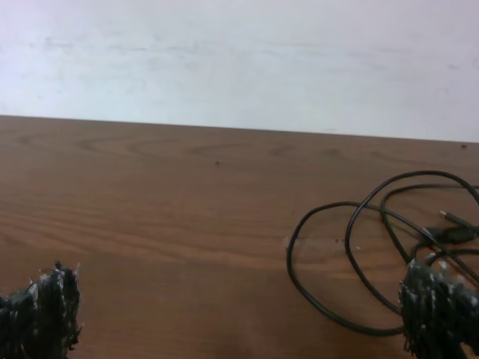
Relative to the gripper, is the small plug seen at 457,234 on the left? Write 1 for yes and 0 for no. 0
How much reach is still needed along the approach axis to get level with the small plug seen at 457,234? Roughly 228 mm ahead of the tips.
